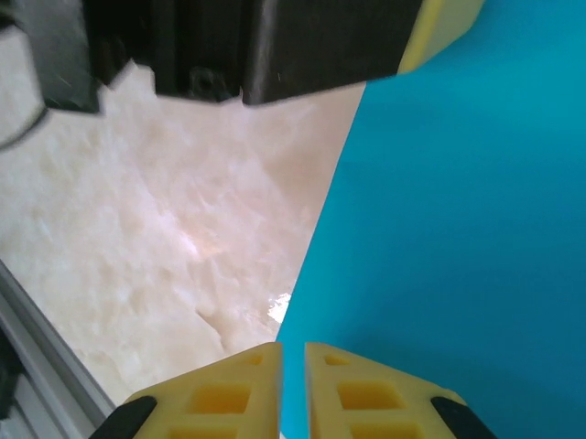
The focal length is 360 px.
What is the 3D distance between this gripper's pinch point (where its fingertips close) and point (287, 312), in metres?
0.048

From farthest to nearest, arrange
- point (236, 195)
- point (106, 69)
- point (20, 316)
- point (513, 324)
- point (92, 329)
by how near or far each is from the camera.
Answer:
point (20, 316)
point (92, 329)
point (236, 195)
point (513, 324)
point (106, 69)

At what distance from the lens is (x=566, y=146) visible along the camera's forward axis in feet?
0.324

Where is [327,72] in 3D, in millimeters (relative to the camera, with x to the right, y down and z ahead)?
(7, -31, 73)

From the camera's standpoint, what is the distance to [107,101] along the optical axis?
22.4cm

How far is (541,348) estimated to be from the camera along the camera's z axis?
0.328 ft

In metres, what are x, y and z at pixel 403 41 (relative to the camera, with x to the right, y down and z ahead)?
(0.022, -0.036, 0.071)

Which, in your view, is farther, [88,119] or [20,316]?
[20,316]

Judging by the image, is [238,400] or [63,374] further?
[63,374]

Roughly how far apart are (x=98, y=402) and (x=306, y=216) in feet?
0.614

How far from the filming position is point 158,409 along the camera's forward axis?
60mm

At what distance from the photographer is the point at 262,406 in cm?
6.1

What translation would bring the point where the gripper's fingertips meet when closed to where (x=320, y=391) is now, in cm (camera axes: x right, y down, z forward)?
(0.4, -0.5, -2.8)

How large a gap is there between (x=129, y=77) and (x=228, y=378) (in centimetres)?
20.2

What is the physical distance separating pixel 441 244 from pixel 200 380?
8.3 centimetres

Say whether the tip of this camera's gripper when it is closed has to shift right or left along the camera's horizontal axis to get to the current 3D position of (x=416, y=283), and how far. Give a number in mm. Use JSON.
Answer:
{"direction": "right", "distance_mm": 40}

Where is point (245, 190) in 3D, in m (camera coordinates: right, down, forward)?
(-0.021, -0.015, 0.161)

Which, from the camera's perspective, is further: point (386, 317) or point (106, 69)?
point (386, 317)

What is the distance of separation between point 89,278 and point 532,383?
0.765 ft

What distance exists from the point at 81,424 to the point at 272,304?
175mm

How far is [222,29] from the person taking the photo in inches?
2.74

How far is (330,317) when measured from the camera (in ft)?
0.435

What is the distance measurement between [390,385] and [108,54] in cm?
7.9

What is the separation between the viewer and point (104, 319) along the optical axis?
0.705 ft

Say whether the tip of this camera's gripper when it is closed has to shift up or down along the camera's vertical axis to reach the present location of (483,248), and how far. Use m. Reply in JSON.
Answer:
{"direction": "up", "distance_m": 0.028}

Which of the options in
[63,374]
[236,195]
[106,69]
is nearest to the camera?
[106,69]

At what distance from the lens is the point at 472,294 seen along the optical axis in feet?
0.359
